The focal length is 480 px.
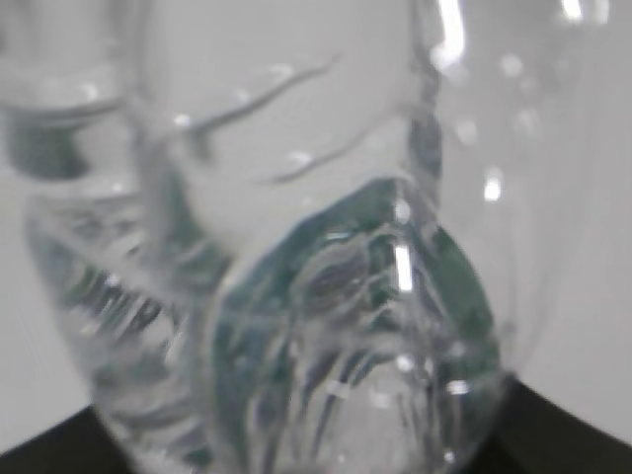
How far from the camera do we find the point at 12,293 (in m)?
0.305

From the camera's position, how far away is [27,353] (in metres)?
0.321

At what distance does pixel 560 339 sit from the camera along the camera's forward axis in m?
0.334

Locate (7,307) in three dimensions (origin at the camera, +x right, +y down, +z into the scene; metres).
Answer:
(-0.193, 0.055, 0.303)

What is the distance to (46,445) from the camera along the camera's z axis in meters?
0.064

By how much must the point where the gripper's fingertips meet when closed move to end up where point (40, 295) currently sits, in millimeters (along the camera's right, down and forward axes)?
(-179, 25, 197)

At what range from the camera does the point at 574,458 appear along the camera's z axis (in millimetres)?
60

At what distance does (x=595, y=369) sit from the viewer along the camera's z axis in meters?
0.327

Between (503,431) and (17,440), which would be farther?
(17,440)

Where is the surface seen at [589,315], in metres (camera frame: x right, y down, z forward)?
(0.185, 0.066, 0.334)

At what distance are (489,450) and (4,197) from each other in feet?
1.066

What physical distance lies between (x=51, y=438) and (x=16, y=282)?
0.285 meters

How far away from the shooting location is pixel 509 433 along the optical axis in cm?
6.7

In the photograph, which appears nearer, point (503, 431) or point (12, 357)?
point (503, 431)

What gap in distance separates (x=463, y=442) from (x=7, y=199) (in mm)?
316

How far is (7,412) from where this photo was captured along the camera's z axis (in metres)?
0.314

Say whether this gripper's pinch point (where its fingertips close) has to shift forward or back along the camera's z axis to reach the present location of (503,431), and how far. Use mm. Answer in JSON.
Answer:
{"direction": "back", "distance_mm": 53}

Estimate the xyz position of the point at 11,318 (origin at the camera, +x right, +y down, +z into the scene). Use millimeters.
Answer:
(-193, 62, 307)

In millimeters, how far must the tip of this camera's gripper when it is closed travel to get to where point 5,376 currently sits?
282

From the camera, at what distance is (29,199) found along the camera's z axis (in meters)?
0.308

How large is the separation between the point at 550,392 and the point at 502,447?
30.5cm

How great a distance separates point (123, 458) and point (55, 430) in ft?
0.048
